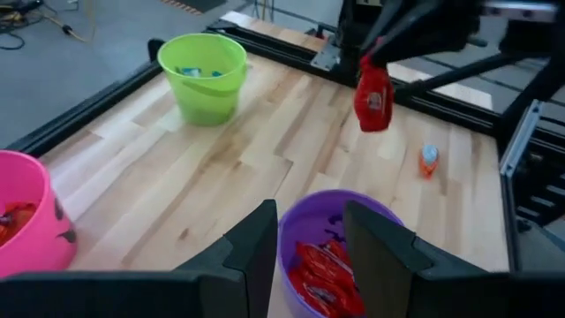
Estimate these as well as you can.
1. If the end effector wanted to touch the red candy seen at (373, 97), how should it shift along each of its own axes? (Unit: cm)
5.8cm right / 2.6cm up / 12.9cm forward
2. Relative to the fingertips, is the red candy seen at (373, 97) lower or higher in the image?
higher
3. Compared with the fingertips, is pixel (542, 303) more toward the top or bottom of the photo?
bottom
